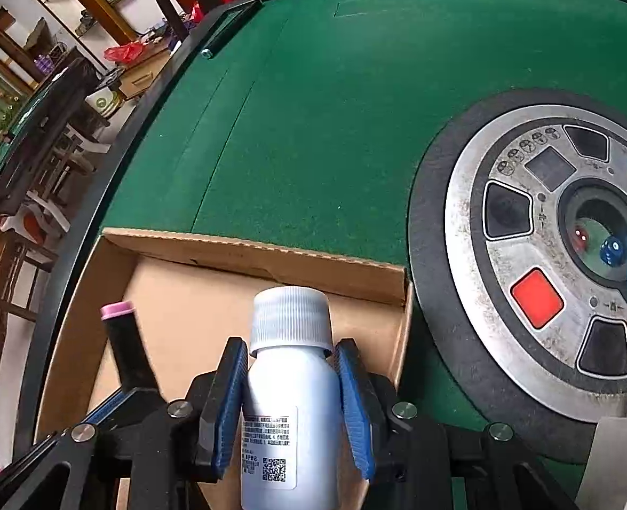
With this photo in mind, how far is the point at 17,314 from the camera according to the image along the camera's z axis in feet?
4.06

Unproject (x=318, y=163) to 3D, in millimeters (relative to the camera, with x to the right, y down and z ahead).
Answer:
(4, -56, 196)

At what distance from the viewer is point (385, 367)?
134 millimetres

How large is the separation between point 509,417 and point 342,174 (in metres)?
0.15

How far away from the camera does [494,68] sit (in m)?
0.18

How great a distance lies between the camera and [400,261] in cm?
15.3

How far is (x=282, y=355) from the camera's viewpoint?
3.82 inches

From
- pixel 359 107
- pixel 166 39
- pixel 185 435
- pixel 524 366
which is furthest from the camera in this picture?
pixel 166 39

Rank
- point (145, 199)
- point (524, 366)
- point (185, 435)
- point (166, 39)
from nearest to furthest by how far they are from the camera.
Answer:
point (185, 435) < point (524, 366) < point (145, 199) < point (166, 39)

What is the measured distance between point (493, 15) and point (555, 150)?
0.588 feet

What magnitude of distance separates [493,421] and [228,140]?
247 millimetres

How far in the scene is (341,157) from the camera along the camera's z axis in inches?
7.53

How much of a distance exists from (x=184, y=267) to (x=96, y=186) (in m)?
0.19

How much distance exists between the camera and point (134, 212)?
9.59 inches

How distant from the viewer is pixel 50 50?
1832 millimetres

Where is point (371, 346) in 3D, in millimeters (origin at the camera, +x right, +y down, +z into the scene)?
(26, 40, 140)

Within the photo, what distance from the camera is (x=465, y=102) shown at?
0.18 m

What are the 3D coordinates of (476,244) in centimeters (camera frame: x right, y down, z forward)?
(7.7, -0.5, 14.2)

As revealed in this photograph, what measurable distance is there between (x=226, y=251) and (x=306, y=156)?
87 mm

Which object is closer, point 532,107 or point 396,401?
point 396,401

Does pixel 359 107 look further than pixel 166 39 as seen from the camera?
No

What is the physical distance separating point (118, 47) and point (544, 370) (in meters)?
2.83
